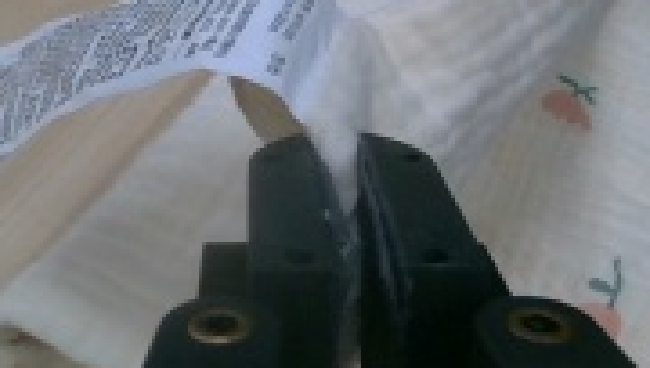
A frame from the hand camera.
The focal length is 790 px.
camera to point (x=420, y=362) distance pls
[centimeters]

8.0

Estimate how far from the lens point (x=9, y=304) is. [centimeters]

18.2

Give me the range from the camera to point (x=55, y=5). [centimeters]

24.8

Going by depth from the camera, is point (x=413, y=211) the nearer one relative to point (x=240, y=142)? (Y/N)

Y

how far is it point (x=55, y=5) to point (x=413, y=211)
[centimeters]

19.5

